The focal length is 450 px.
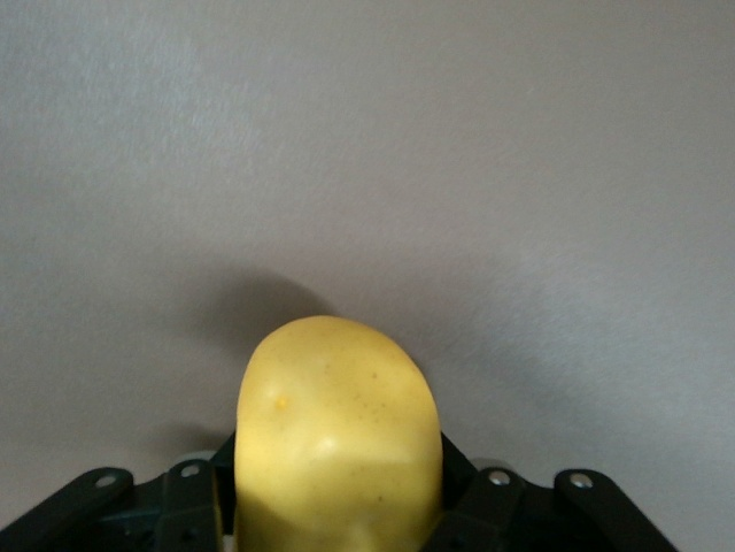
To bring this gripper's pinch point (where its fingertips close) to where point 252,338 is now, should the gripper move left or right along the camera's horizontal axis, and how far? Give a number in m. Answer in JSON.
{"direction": "left", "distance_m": 0.029}

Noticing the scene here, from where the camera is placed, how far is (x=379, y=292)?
0.151 meters

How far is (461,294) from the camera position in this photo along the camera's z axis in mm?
154

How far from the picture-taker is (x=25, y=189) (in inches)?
5.30

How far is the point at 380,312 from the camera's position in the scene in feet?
0.500

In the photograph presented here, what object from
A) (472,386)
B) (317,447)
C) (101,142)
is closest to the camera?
(317,447)

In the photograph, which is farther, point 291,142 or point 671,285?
point 671,285

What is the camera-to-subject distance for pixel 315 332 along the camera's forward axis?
0.401 ft

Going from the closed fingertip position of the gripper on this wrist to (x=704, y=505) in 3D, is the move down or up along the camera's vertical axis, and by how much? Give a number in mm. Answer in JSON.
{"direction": "down", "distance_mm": 28}

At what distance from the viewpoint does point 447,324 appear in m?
0.155

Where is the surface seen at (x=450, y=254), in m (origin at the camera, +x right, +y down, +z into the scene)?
(0.027, -0.009, 0.152)

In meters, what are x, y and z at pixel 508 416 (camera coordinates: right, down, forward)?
(0.050, 0.050, 0.163)

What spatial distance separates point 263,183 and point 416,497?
3.99 inches

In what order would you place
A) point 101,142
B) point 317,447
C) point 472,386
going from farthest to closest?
point 472,386 → point 101,142 → point 317,447

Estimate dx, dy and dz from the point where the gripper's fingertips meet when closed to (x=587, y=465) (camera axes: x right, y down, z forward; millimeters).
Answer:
(93, 8, 5)

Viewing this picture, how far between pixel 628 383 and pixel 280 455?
13.3 cm

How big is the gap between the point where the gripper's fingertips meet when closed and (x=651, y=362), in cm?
12.0

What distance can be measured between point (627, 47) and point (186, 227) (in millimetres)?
158

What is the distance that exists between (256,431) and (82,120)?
10.7 centimetres

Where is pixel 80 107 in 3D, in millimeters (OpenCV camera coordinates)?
(-88, -52, 133)

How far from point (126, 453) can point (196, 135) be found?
10.8 cm

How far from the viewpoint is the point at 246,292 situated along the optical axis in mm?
146

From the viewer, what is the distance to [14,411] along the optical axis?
0.143m

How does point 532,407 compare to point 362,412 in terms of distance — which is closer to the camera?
point 362,412

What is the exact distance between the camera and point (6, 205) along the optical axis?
135 millimetres

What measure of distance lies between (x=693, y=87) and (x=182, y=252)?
0.599 feet

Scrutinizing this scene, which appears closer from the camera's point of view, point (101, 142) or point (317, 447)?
point (317, 447)
